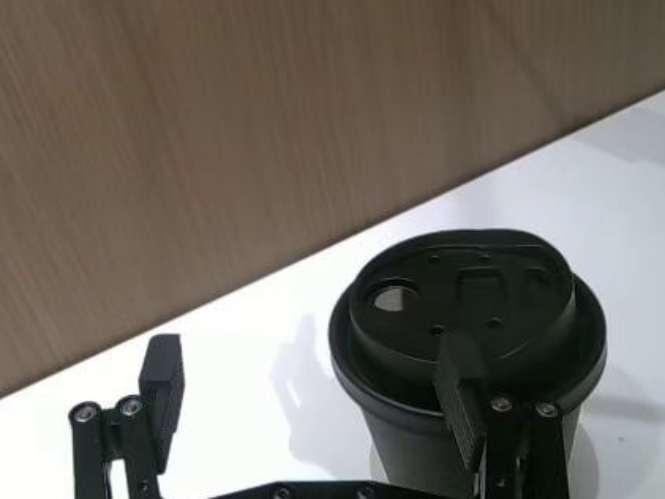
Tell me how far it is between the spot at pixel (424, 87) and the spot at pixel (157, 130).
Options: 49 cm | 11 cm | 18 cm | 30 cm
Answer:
18 cm
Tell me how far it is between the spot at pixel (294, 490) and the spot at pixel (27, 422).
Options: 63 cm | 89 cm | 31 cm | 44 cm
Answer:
31 cm
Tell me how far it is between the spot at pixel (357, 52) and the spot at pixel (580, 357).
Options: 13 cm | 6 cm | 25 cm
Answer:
25 cm
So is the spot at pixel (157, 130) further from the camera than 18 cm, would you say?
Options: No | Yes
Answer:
Yes
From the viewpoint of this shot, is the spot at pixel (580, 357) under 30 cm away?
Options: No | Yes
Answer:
Yes
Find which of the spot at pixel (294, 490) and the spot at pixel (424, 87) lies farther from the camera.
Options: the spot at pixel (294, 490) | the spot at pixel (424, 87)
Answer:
the spot at pixel (424, 87)
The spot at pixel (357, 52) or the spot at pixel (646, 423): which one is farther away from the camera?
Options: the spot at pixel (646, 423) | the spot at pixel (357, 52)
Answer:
the spot at pixel (357, 52)
